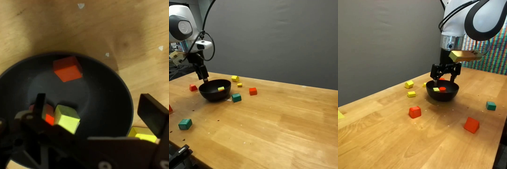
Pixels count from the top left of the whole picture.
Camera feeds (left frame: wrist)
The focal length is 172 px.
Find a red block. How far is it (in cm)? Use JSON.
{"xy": [67, 69], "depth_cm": 20.1}
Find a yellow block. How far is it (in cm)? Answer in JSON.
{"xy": [67, 118], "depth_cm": 23.2}
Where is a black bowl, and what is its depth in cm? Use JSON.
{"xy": [57, 90], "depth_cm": 25.2}
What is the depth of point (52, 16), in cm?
21.1
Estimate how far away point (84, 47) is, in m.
0.230
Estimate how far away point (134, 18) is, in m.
0.216
